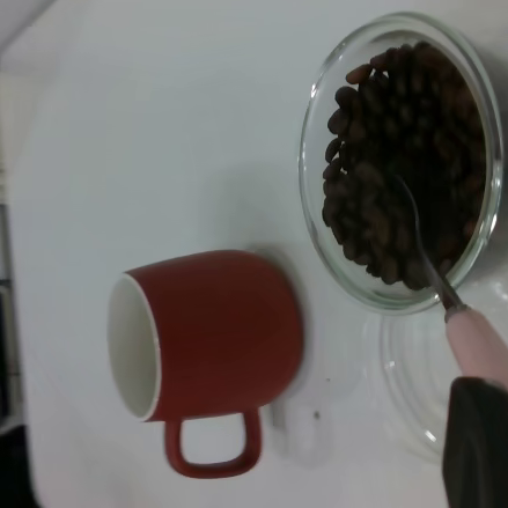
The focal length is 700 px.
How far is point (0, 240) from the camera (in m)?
1.349
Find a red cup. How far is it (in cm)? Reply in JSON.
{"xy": [206, 331], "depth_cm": 34.8}
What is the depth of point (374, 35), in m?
0.215
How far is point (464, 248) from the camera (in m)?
0.195
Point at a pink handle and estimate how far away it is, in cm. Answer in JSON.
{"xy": [500, 369], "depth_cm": 13.1}
